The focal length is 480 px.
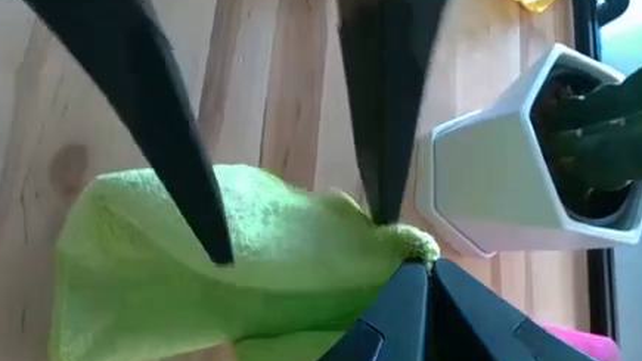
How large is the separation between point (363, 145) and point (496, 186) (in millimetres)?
221

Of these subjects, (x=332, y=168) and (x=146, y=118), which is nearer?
(x=146, y=118)

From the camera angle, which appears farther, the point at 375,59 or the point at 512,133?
the point at 512,133

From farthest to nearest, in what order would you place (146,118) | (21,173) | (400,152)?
(21,173) > (400,152) > (146,118)

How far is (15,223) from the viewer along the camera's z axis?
28.2 centimetres

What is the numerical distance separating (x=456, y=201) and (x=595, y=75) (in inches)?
5.33

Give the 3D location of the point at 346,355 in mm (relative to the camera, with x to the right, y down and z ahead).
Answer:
(3, 23, 63)

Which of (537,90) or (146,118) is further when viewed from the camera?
(537,90)

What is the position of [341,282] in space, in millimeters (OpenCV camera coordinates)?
(6, 28, 129)

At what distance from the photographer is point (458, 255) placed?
0.410 m

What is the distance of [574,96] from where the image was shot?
0.999ft

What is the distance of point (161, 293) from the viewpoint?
0.459ft

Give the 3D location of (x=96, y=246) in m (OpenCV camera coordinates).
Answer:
(-0.061, 0.019, 0.141)

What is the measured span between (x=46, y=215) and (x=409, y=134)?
0.248 metres

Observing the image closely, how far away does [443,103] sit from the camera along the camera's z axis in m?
0.442

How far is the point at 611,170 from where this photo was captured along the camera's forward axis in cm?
28.1

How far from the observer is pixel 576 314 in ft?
1.509

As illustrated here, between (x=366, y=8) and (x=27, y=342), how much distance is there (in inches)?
10.45

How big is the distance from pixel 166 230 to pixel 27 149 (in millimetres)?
202

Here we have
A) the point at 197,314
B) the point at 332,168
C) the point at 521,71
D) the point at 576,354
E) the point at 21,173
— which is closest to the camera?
the point at 576,354

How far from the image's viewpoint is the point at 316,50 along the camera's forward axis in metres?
0.393

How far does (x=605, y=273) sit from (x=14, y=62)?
53.0 centimetres

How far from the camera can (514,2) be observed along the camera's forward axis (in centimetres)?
52.5
